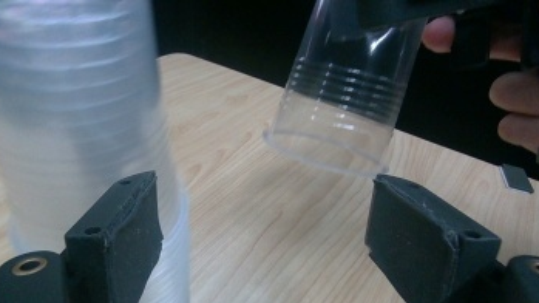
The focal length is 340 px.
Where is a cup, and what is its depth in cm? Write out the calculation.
Location: (332, 127)
Edge pixels: (321, 166), (361, 28)
Size in the image = √((361 − 321)² + (166 − 28)²) = 144 px
Actual size ≈ 6.1 cm
Depth = focal length × actual size / size in the image = 340 × 6.1 / 144 = 14.4 cm
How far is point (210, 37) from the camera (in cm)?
132.5
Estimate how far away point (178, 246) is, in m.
0.15
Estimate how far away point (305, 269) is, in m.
0.24
